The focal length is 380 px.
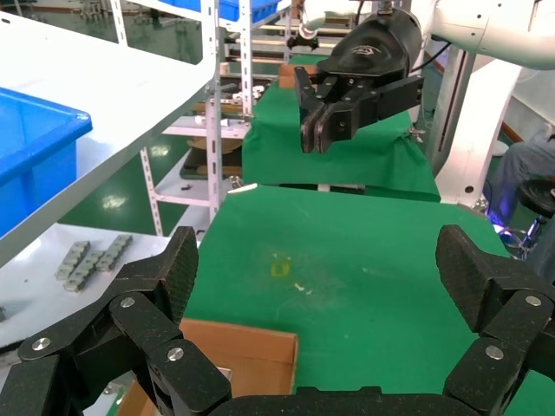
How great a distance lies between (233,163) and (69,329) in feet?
5.556

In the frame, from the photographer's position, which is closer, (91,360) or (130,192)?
(91,360)

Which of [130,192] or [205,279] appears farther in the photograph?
[130,192]

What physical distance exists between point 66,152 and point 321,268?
46.5 cm

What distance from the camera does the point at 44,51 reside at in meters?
0.637

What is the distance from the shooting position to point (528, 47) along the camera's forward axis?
0.514 m

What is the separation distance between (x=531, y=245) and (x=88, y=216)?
7.890 feet

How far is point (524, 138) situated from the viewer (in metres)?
3.240

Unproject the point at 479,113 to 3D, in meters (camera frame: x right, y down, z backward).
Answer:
(0.917, -0.432, -1.682)

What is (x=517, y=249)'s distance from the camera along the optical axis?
6.247 ft

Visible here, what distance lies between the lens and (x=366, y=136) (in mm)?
1350

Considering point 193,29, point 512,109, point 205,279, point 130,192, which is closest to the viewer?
point 205,279

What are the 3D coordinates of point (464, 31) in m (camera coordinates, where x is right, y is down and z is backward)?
(0.267, -0.252, -0.529)

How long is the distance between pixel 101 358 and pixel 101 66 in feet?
2.134

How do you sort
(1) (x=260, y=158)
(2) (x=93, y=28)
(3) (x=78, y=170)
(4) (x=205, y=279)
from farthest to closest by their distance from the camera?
(2) (x=93, y=28), (1) (x=260, y=158), (4) (x=205, y=279), (3) (x=78, y=170)

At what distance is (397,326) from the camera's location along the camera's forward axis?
0.581m

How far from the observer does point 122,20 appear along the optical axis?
4.117ft

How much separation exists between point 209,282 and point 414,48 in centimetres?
47.0

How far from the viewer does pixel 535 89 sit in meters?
3.125

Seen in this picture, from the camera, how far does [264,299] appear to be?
24.36 inches

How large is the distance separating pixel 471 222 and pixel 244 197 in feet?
1.702

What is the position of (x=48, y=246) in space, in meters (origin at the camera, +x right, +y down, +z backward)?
(-0.532, 0.090, -0.890)

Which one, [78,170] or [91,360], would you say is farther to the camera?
[78,170]
